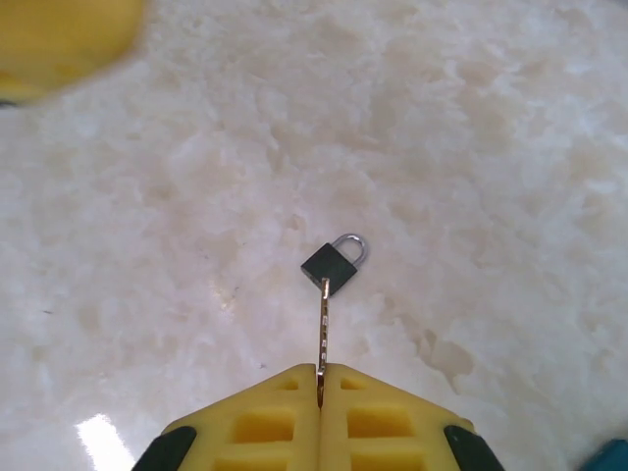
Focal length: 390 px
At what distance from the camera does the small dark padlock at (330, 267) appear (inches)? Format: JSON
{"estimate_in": 11.1}
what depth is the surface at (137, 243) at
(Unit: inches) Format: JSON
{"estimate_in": 11.9}
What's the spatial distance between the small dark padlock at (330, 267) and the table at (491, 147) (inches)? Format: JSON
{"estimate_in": 7.3}
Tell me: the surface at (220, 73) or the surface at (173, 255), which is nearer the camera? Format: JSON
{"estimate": "surface at (173, 255)"}
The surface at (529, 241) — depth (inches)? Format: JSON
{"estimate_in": 11.9}
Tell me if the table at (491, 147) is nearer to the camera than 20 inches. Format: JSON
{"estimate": true}
